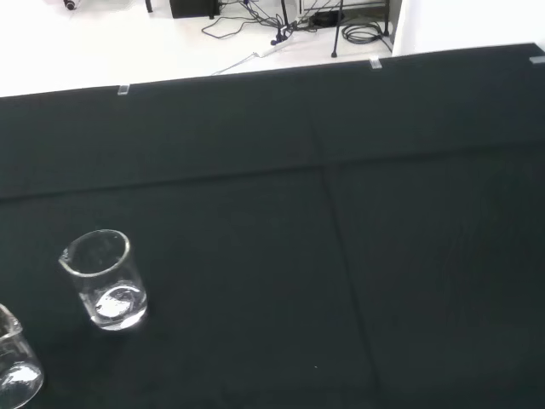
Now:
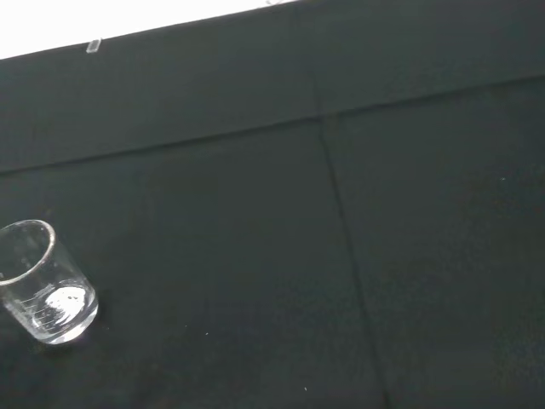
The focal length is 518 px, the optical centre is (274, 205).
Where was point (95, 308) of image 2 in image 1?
[146, 304]
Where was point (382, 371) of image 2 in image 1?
[372, 360]
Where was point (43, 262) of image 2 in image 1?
[119, 263]
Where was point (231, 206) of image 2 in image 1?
[251, 232]
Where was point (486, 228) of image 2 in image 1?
[450, 261]
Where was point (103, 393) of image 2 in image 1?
[156, 368]
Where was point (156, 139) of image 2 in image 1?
[185, 173]
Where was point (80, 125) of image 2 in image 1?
[118, 157]
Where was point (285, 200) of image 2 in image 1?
[295, 230]
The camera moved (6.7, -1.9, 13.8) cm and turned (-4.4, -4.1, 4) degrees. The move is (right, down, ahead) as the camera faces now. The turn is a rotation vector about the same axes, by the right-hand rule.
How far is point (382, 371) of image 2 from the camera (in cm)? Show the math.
In image 1: (372, 360)
Lens distortion: small
With the camera's turn undone = (372, 360) rotated by (4.4, 4.1, -4) degrees = (418, 311)
Disparity in y = 311 - 371 = -60 px
Pixels from centre = 311 - 205 = 106 px
Depth = (focal length * move down - pixels from centre * move ahead) / disparity = (518 * (-1.9) - 106 * 13.8) / (-60) = (-984.2 - 1462.8) / (-60) = -2447 / (-60) = 40.8 cm
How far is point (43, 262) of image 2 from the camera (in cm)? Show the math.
In image 1: (119, 263)
Lens distortion: small
With the camera's turn undone = (119, 263) rotated by (4.4, 4.1, -4) degrees = (162, 231)
Disparity in x = 162 - 43 = 119 px
Pixels from centre = 162 - 274 = -112 px
Depth = (focal length * move right - pixels from centre * move ahead) / disparity = (518 * 6.7 - (-112) * 13.8) / 119 = (3470.6 - (-1545.6)) / 119 = 5016.2 / 119 = 42.2 cm
